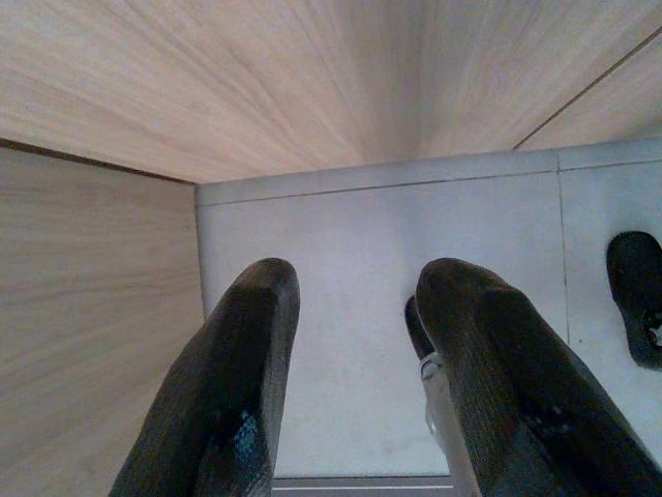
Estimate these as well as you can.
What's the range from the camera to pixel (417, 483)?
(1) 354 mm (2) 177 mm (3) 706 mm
3
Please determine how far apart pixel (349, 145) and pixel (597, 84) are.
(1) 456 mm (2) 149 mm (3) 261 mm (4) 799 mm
3
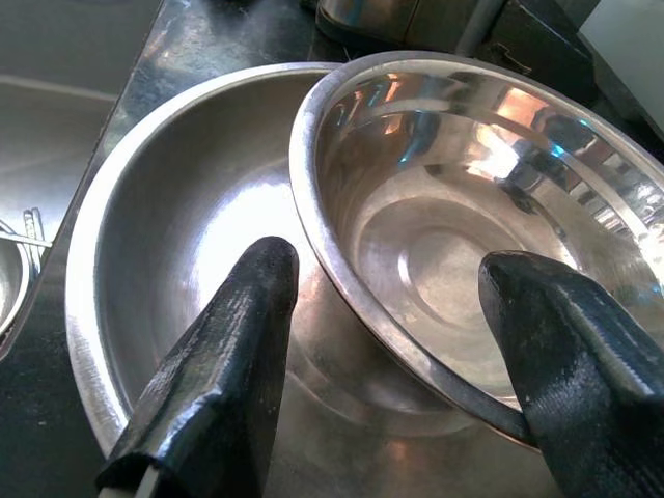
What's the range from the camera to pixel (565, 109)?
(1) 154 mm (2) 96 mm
1
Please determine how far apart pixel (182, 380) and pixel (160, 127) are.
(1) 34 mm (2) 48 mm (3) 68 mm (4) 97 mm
4
